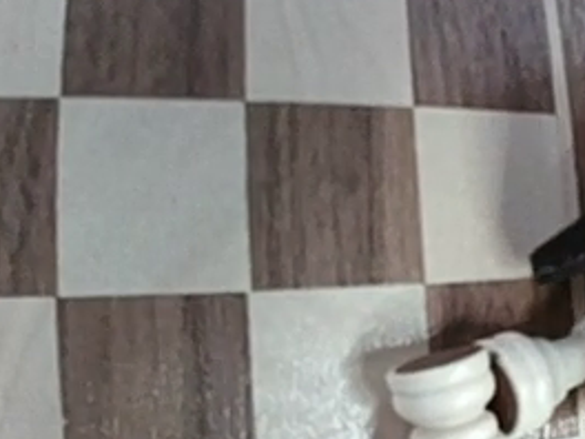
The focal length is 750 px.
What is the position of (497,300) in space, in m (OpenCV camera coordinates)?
(0.036, 0.014, 0.127)

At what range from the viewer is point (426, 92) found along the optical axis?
0.128 m

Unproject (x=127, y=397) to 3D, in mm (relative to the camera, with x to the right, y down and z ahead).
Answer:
(-25, 27, 110)

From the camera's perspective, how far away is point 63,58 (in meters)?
0.114

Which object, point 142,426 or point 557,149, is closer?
point 142,426

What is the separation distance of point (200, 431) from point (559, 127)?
85mm

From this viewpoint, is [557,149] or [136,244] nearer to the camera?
[136,244]

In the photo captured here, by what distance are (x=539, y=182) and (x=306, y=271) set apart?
47 millimetres

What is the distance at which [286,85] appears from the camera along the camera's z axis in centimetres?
12.2

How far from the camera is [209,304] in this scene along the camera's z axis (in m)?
0.115

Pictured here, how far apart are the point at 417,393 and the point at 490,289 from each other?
2.8 centimetres

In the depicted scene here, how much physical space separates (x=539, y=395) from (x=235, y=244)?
2.09 inches

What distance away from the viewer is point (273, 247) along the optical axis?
11.8 centimetres

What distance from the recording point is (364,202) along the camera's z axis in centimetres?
12.3

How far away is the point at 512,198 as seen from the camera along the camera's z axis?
0.426 feet

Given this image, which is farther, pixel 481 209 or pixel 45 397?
pixel 481 209

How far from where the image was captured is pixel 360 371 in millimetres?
119

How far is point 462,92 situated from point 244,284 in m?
0.052

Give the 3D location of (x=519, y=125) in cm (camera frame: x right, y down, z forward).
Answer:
(4.2, -1.7, 13.2)

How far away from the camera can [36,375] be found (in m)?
0.107
